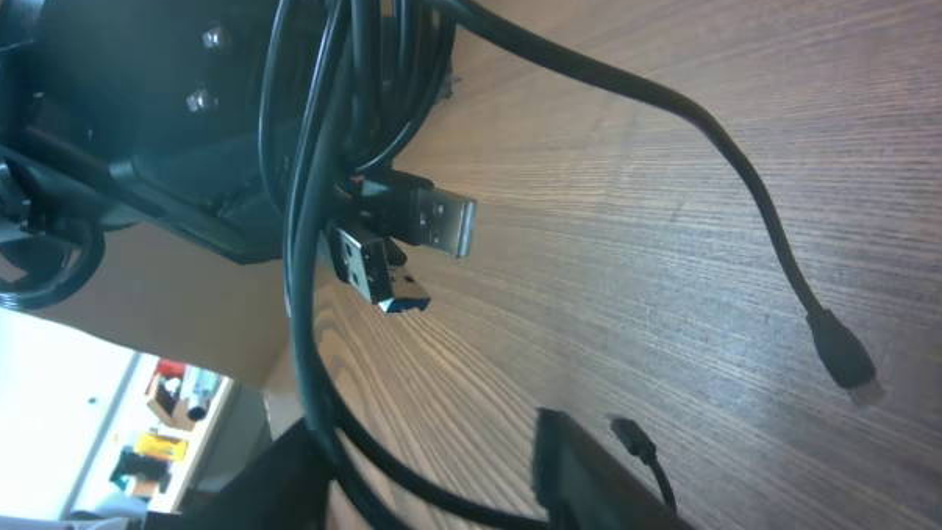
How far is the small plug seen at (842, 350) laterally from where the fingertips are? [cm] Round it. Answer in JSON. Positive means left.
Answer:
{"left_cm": -15}
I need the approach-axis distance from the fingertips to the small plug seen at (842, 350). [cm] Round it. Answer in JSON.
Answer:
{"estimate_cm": 8}
